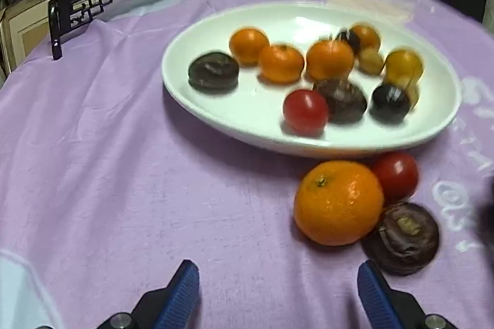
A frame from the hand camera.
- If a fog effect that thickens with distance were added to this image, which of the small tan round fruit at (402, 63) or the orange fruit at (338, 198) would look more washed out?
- the small tan round fruit
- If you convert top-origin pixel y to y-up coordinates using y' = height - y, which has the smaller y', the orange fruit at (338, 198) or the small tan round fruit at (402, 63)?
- the orange fruit
